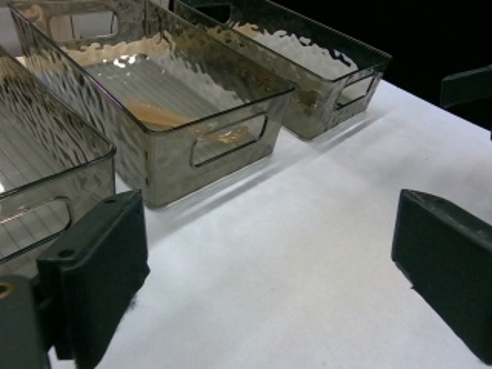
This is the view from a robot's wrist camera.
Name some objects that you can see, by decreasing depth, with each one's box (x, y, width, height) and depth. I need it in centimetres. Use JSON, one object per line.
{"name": "clear gray plastic bin", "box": [172, 0, 219, 140], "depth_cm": 47.7}
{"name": "clear gray plastic bin", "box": [9, 0, 283, 208], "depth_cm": 37.8}

